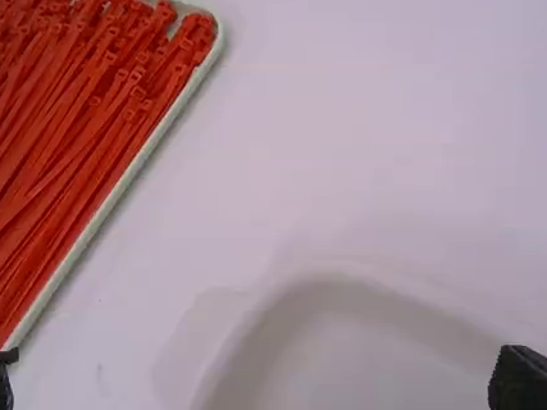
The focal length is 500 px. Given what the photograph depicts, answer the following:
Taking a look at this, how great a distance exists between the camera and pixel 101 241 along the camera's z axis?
0.312 m

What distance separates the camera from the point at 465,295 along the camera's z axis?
0.835ft

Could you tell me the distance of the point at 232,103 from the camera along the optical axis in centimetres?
33.6

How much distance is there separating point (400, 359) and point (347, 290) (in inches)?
1.64

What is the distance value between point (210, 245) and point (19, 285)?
122 mm

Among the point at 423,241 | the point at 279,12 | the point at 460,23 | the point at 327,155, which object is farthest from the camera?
the point at 279,12

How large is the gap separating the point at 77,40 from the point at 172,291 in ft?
0.688

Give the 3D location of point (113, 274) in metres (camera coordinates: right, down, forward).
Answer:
(-0.097, 0.042, 0.301)

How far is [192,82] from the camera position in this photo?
0.334 m

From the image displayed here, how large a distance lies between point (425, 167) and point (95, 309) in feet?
0.686

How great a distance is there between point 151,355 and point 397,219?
0.154m

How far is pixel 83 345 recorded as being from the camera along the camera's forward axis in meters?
0.286

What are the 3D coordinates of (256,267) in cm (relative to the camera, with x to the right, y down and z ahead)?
(-1.0, 3.5, 28.5)

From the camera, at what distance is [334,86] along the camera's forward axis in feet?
1.066

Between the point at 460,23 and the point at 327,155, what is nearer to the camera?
the point at 327,155

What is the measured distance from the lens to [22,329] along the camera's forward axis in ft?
0.943

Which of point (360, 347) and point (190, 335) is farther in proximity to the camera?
point (190, 335)

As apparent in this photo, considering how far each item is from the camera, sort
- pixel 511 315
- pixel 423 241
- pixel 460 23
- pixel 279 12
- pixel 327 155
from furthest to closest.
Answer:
pixel 279 12, pixel 460 23, pixel 327 155, pixel 423 241, pixel 511 315

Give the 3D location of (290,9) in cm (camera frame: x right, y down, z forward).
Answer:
(1.2, -14.2, 36.2)

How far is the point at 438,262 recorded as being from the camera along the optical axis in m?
0.265

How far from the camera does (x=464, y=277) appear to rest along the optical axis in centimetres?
25.9

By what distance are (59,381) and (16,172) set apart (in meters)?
0.143

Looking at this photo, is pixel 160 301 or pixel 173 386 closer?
pixel 173 386
